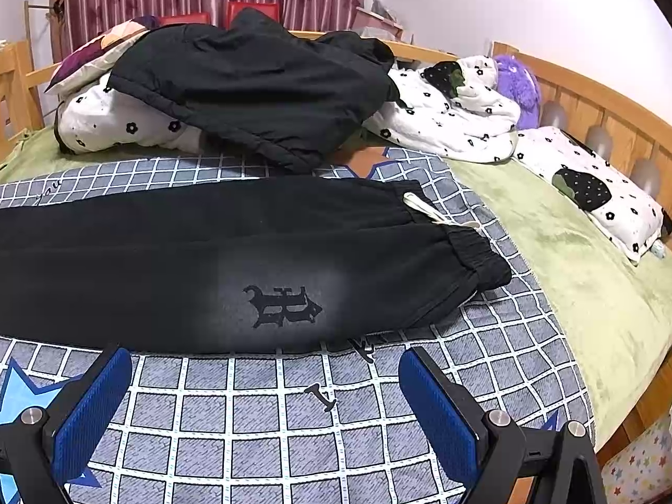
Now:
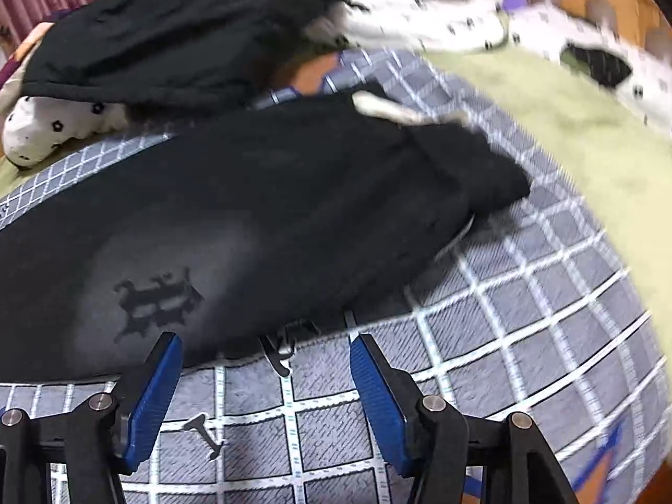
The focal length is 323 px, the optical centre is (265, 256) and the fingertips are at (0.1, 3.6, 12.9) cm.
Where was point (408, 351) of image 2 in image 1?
[436, 358]
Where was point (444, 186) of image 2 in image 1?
[464, 271]
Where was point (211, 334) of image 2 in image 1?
[334, 332]
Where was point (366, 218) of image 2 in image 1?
[417, 280]
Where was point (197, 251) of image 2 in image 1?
[307, 276]
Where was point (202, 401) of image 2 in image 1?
[315, 375]
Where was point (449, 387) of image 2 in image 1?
[459, 378]
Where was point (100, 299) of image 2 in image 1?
[230, 295]
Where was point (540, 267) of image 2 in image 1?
[510, 324]
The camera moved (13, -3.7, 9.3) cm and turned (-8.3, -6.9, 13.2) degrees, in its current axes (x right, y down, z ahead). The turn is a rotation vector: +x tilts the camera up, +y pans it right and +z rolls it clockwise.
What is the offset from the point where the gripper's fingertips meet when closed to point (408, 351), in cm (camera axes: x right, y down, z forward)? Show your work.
Same point in image 1: (436, 358)
Lens distortion: too large to triangulate
Depth ≈ 15.9 cm
Right of the camera ≈ 7.9 cm
Down from the camera ≈ 5.2 cm
Offset = (right, down, depth) - fingertips = (7.9, 5.2, 15.9) - (0.1, 3.6, 12.9) = (7.8, 1.6, 3.0) cm
Between the fingers? no
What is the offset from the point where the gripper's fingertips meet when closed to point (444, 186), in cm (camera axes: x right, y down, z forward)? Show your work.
Same point in image 1: (464, 271)
Lens distortion: too large to triangulate
Depth ≈ 17.9 cm
Right of the camera ≈ 11.4 cm
Down from the camera ≈ -4.5 cm
Offset = (right, down, depth) - fingertips = (11.4, -4.5, 17.9) - (0.1, 3.6, 12.9) = (11.3, -8.1, 5.0) cm
Between the fingers? no
